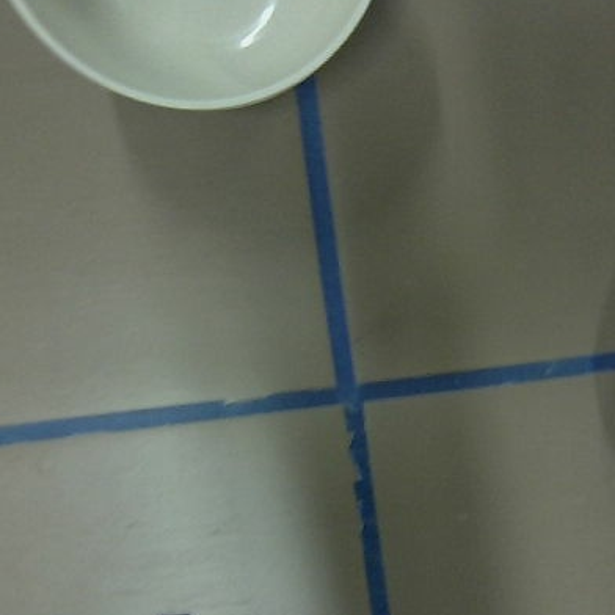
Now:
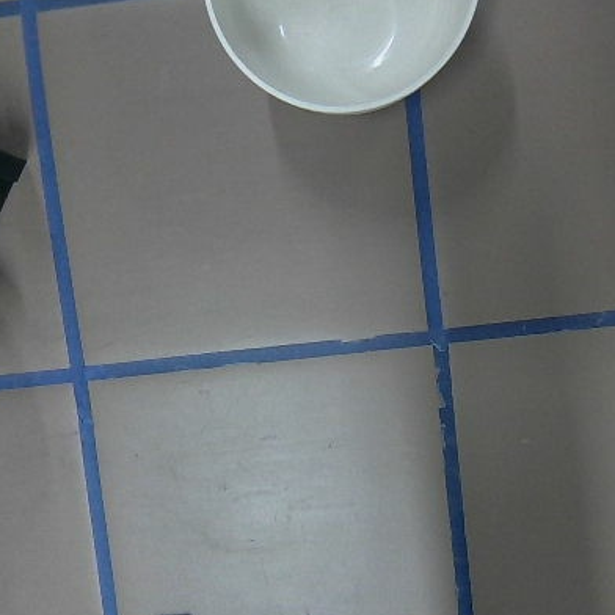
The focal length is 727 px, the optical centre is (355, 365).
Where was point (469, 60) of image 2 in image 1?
[382, 33]
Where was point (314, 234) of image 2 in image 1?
[183, 264]
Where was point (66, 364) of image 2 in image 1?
out of view
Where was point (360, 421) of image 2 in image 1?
[252, 501]
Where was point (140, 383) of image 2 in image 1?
out of view
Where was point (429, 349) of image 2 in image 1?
[338, 409]
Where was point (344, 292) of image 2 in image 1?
[226, 339]
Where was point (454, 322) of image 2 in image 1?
[369, 375]
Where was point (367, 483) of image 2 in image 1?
[264, 577]
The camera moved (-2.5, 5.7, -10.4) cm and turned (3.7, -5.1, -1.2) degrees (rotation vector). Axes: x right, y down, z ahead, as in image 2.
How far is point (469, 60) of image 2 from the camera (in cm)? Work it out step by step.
Match in image 1: (382, 33)
Lens distortion: small
Corrected for the turn = (382, 33) rotated by (-3.7, 5.1, 1.2) degrees = (452, 87)
Disparity in y = 87 - 60 = 27 px
Pixels from centre = 87 - 365 = -278 px
Depth = (focal length × move down - pixels from centre × move ahead) / disparity = (727 × 5.7 - (-278) × (-10.4)) / 27 = (4143.9 - 2891.2) / 27 = 1252.7 / 27 = 46.4 cm
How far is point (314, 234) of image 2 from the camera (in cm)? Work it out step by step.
Match in image 1: (183, 264)
Lens distortion: small
Corrected for the turn = (183, 264) rotated by (-3.7, 5.1, 1.2) degrees = (253, 310)
Disparity in y = 310 - 234 = 76 px
Pixels from centre = 310 - 365 = -55 px
Depth = (focal length × move down - pixels from centre × move ahead) / disparity = (727 × 5.7 - (-55) × (-10.4)) / 76 = (4143.9 - 572) / 76 = 3571.9 / 76 = 47.0 cm
